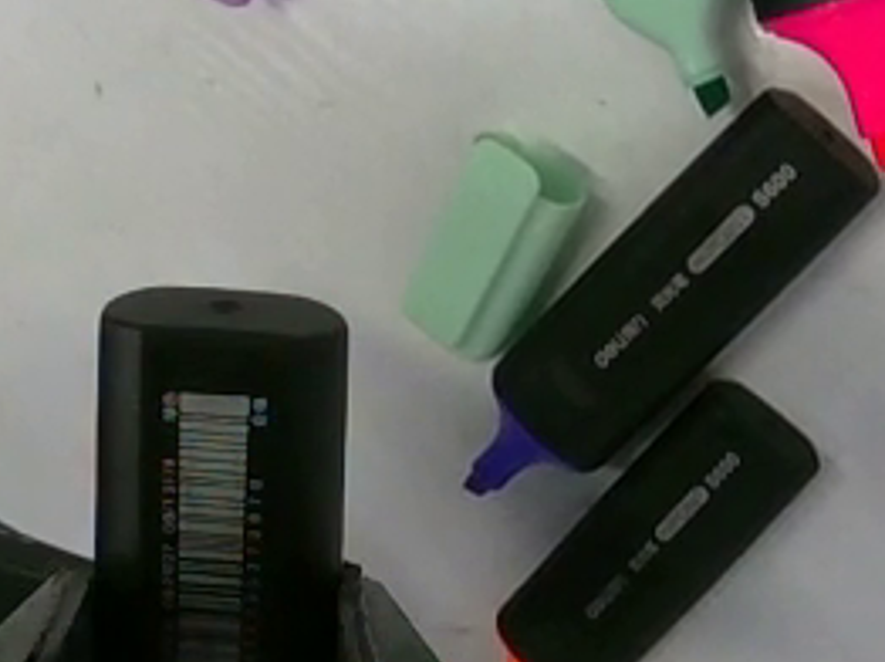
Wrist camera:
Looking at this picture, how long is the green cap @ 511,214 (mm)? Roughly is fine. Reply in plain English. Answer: Roughly 41 mm.
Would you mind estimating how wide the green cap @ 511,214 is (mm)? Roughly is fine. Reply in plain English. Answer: That'd be about 23 mm.
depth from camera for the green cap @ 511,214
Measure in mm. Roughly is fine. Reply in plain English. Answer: It's roughly 232 mm from the lens.
